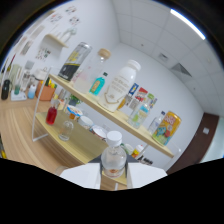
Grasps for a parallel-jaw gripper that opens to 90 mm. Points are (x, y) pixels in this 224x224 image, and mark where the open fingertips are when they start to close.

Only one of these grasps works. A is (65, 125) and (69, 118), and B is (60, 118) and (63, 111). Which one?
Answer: A

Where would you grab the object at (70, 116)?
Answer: [[61, 119], [76, 126]]

